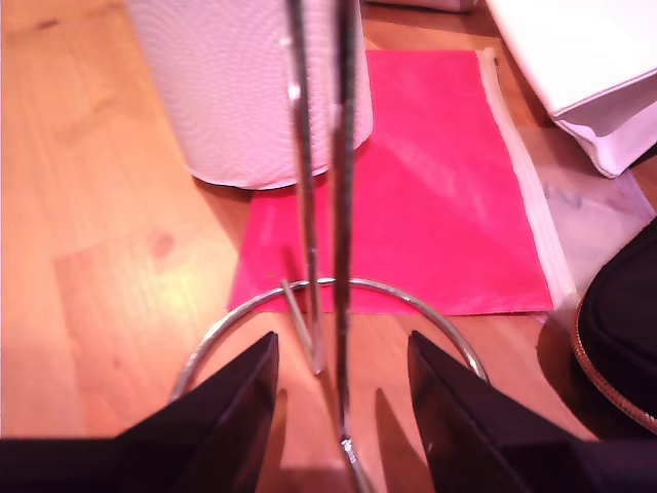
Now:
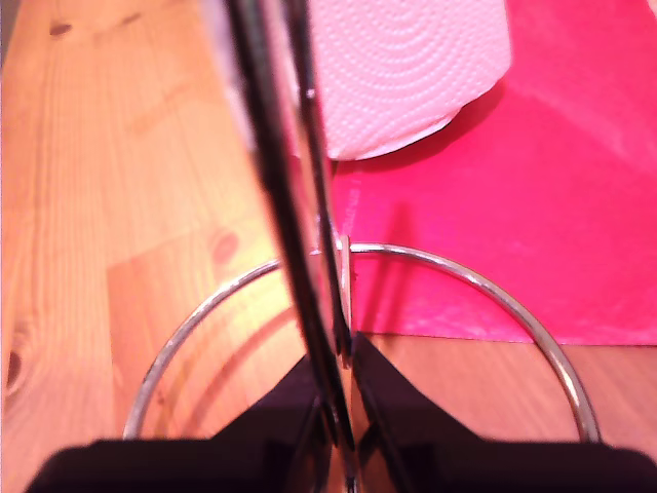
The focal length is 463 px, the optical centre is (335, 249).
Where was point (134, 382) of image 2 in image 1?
[91, 351]
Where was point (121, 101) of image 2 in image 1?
[47, 107]
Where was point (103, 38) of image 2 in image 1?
[19, 40]
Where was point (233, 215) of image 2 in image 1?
[169, 220]
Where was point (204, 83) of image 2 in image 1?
[132, 100]
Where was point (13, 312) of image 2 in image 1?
out of view
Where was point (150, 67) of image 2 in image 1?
[74, 77]
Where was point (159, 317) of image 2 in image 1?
[108, 301]
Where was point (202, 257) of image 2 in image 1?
[143, 253]
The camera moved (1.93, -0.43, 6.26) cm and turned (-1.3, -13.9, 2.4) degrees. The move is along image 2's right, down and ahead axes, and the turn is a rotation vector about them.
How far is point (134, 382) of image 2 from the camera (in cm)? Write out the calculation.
In image 1: (91, 351)
Lens distortion: small
With the camera's turn undone = (91, 351) rotated by (1.3, 13.9, -2.4) degrees = (225, 339)
Parallax in x = 225 - 134 = 91 px
Pixels from centre = 225 - 335 = -110 px
Depth = (focal length × move right - pixels from centre × move ahead) / parallax = (463 × 1.93 - (-110) × 6.26) / 91 = (893.59 - (-688.6)) / 91 = 1582.19 / 91 = 17.4 cm
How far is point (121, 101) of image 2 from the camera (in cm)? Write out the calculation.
In image 1: (47, 107)
Lens distortion: small
With the camera's turn undone = (47, 107) rotated by (1.3, 13.9, -2.4) degrees = (178, 120)
Parallax in x = 178 - 121 = 57 px
Pixels from centre = 178 - 335 = -157 px
Depth = (focal length × move right - pixels from centre × move ahead) / parallax = (463 × 1.93 - (-157) × 6.26) / 57 = (893.59 - (-982.82)) / 57 = 1876.41 / 57 = 32.9 cm
